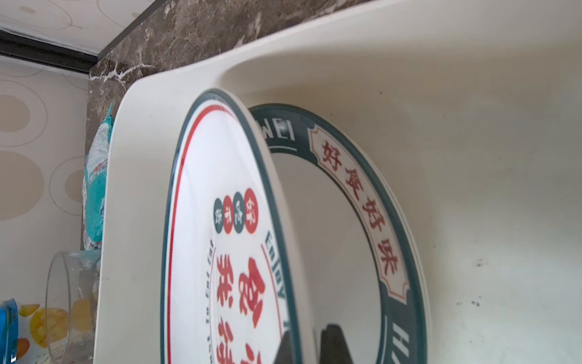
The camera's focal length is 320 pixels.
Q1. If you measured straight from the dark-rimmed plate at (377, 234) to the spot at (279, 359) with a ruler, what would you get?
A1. 7.3 cm

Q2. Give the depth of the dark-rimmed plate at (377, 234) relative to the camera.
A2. 13.6 cm

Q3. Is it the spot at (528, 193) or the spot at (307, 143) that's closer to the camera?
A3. the spot at (528, 193)

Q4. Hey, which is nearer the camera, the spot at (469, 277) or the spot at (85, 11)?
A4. the spot at (469, 277)

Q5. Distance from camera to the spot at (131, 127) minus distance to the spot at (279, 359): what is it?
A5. 15.9 cm

